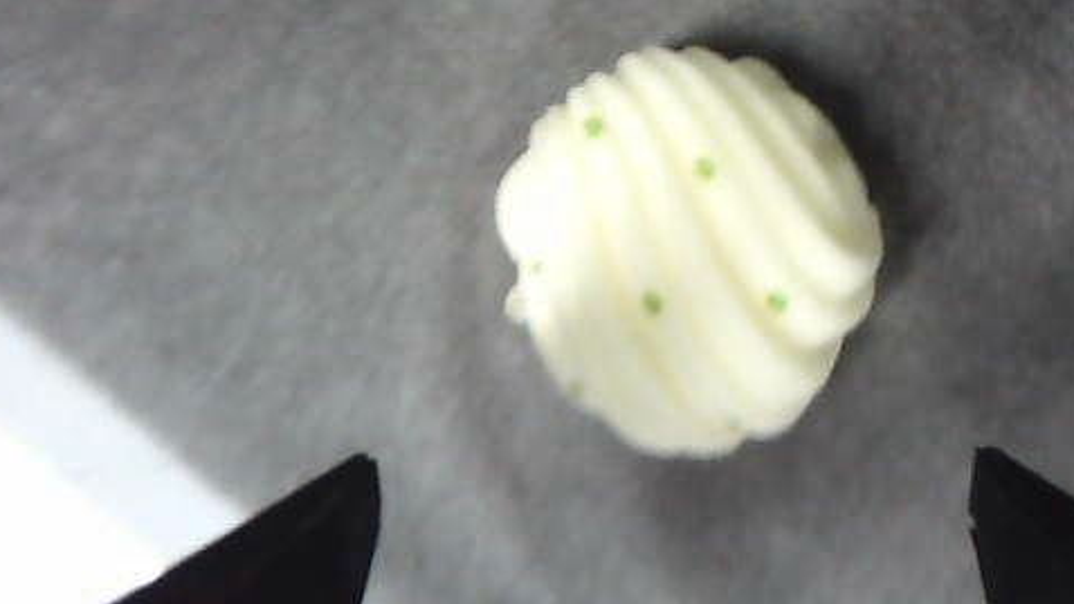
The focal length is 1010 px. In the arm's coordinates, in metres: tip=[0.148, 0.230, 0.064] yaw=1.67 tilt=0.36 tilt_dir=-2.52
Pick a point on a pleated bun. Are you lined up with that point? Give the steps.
Pleated bun: pixel (690, 250)
Where the gripper would land: (702, 450)
Offset right in the image ~ -0.001 m
Offset up in the image ~ 0.028 m
Image right, in the arm's axes = (cos(yaw), sin(yaw)) = (cos(1.67), sin(1.67)) = (-0.099, 0.995)
Image up, in the arm's axes = (-sin(yaw), cos(yaw)) = (-0.995, -0.099)
Move = offset right * image right + offset up * image up = -0.001 * (-0.099, 0.995) + 0.028 * (-0.995, -0.099) = (-0.028, -0.004) m
Goal = tip + move = (0.148, 0.230) + (-0.028, -0.004) = (0.120, 0.226) m
Distance to move = sqrt((-0.028)**2 + (-0.004)**2) = 0.028 m
Lined up (within 0.02 m)? 0.028 >= 0.02, so no
